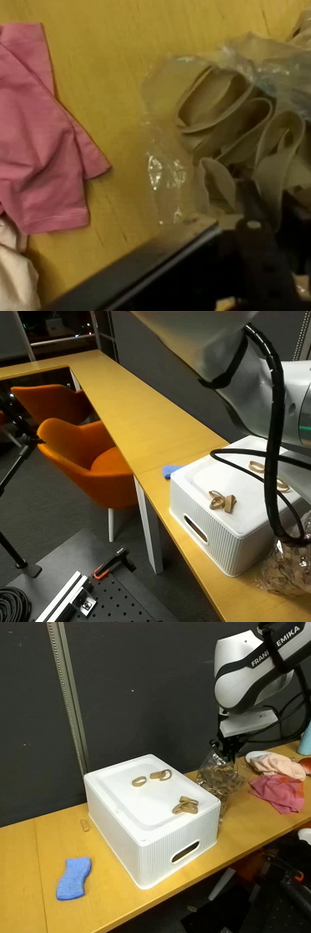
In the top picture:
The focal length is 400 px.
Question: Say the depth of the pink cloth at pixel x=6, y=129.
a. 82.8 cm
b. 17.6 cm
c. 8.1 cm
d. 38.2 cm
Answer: d.

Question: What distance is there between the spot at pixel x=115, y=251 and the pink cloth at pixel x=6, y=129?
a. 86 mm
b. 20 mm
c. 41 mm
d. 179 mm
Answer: d.

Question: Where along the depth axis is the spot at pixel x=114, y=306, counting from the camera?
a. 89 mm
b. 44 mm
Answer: a.

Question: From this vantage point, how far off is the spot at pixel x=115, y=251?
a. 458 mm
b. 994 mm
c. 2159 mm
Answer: a.

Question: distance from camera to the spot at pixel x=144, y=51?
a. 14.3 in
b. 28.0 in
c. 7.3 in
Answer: a.

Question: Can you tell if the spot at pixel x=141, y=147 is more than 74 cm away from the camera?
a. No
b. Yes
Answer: a.

